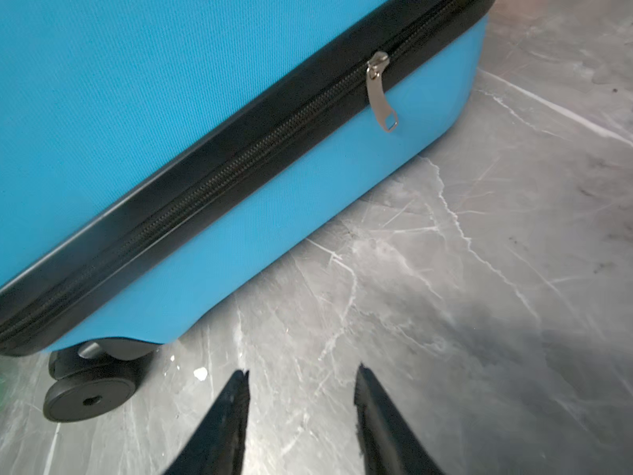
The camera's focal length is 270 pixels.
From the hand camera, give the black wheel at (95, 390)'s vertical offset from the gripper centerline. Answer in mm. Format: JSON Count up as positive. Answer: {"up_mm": -106}
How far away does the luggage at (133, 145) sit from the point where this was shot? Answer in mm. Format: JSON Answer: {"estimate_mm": 107}
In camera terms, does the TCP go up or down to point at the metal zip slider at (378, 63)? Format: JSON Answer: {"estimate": "up"}
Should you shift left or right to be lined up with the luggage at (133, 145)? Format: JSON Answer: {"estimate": "left"}
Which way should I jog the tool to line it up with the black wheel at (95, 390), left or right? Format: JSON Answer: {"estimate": "left"}
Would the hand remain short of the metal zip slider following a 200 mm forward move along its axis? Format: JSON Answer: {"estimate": false}
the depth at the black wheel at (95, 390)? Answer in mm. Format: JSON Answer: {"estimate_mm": 202}
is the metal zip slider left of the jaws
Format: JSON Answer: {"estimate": false}
